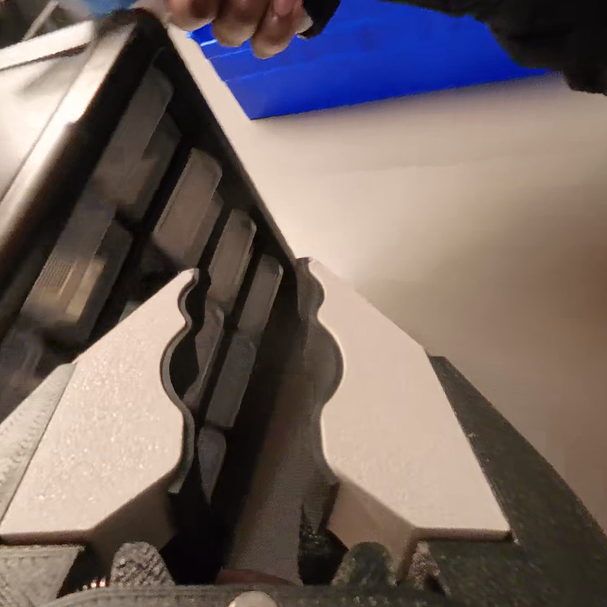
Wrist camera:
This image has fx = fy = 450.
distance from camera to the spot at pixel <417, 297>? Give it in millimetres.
318 millimetres

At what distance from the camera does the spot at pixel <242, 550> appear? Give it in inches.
10.6 inches

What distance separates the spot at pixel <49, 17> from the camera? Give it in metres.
0.215 metres

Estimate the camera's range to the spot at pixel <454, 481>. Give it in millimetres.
72 millimetres

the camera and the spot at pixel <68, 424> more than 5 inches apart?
no

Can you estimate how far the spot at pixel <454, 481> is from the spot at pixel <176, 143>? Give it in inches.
7.6 inches

